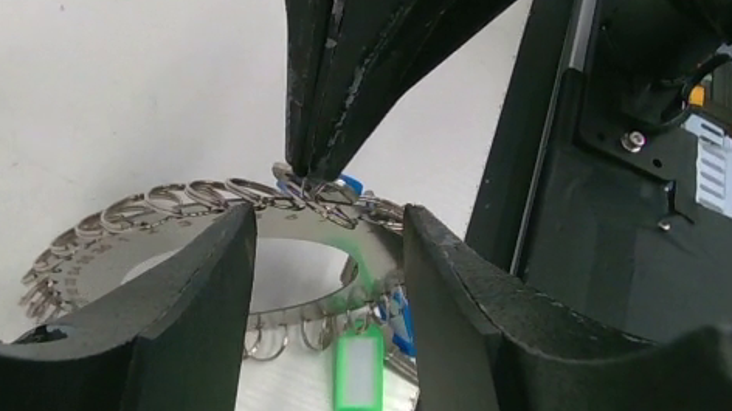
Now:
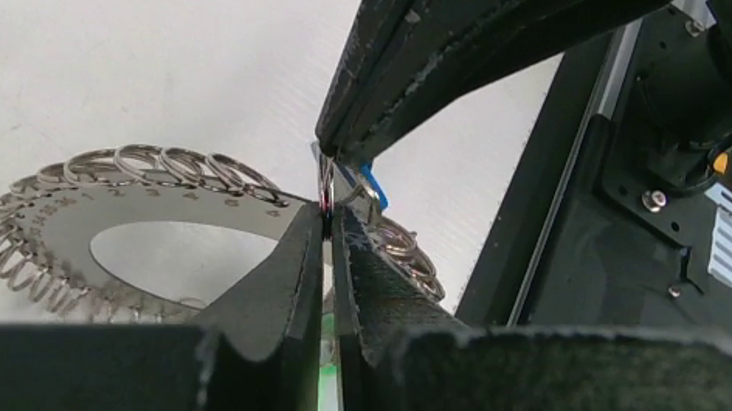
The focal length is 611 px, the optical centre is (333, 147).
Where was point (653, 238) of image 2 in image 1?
[637, 177]
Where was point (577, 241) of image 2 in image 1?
[564, 191]
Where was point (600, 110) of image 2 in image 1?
[571, 64]
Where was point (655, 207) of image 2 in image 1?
[635, 147]
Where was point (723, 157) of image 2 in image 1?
[698, 90]
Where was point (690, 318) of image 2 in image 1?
[684, 248]
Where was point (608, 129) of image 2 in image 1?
[581, 80]
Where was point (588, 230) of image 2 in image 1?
[574, 179]
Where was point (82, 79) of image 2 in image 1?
[71, 111]
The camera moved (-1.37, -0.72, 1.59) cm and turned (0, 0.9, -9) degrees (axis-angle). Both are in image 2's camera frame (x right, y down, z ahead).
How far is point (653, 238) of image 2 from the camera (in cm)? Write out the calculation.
In image 1: (637, 177)
Lens distortion: small
Without the rotation = (637, 177) rotated by (0, -0.9, 9) degrees = (617, 223)
Disparity in x = 617 − 653 = -36 px
Pixels from centre = 617 − 333 = 284 px
Depth = (focal length × move right − pixels from centre × move ahead) ÷ disparity = (611 × (-1.37) − 284 × 1.59) ÷ (-36) = (-837.07 − 451.56) ÷ (-36) = -1288.63 ÷ (-36) = 35.8 cm
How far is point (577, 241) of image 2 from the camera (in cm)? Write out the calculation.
In image 1: (564, 191)
Lens distortion: small
Without the rotation = (564, 191) rotated by (0, -0.9, 9) degrees = (543, 225)
Disparity in x = 543 − 577 = -34 px
Pixels from centre = 543 − 333 = 210 px
Depth = (focal length × move right − pixels from centre × move ahead) ÷ disparity = (611 × (-1.37) − 210 × 1.59) ÷ (-34) = (-837.07 − 333.9) ÷ (-34) = -1170.97 ÷ (-34) = 34.4 cm
